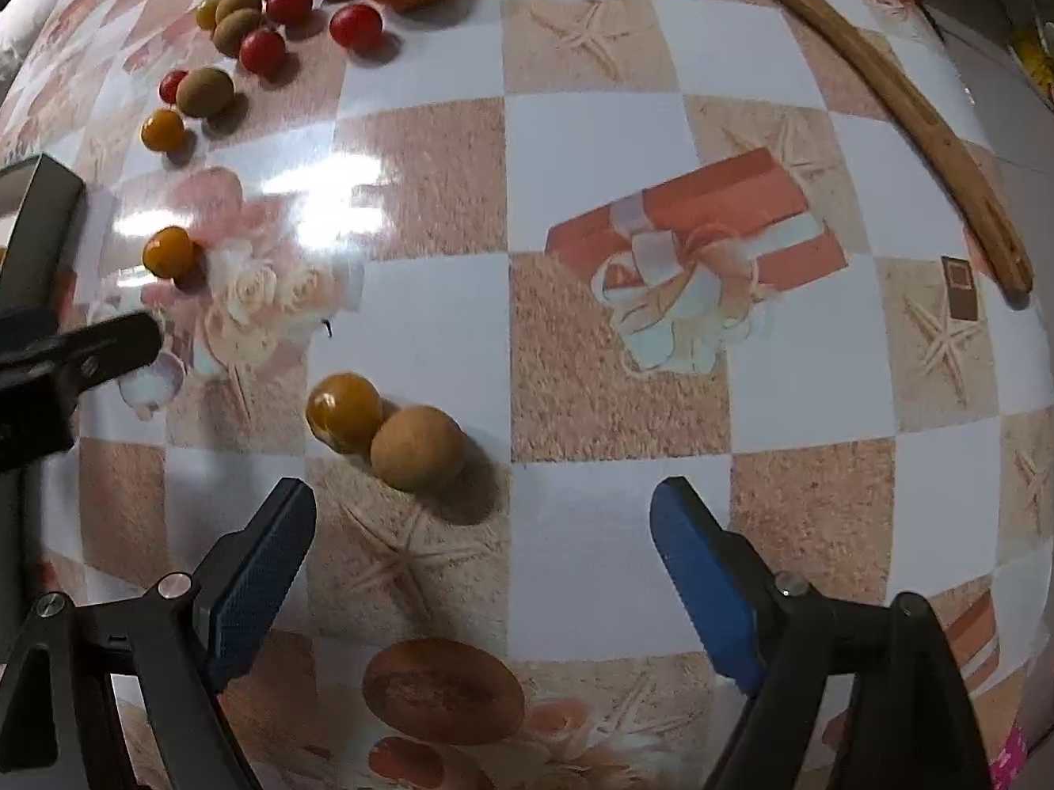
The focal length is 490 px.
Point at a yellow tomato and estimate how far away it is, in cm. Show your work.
Position in the image: (344, 412)
Edges: (327, 447), (361, 376)
Size in pixels = √((361 − 327)² + (447 − 376)²) = 79 px
Actual size ≈ 2.2 cm
Distance from the camera = focal length × actual size / size in pixels = 490 × 2.2 / 79 = 13.6 cm
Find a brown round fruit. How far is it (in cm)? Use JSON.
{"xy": [418, 447], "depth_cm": 12.2}
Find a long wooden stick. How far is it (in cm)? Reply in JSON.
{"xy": [837, 28], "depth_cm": 13.2}
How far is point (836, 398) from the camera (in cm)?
12.5
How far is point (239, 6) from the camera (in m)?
0.174
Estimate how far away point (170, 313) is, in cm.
16.6
